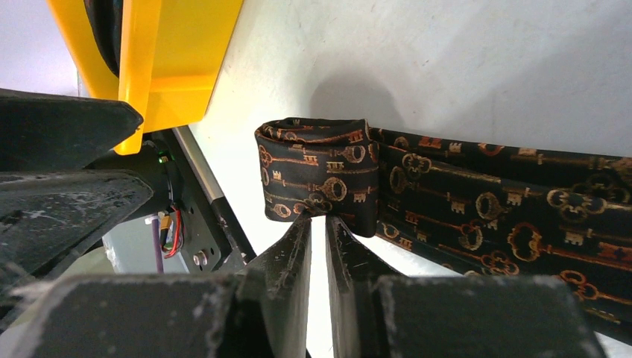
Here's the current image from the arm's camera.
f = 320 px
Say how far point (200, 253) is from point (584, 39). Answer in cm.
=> distance from point (200, 253) to point (584, 39) is roughly 29 cm
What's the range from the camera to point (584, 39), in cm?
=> From the lens, point (584, 39) is about 9 cm away.
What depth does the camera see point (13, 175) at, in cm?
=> The distance from the camera to point (13, 175) is 9 cm.
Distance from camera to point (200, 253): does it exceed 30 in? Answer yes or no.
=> No
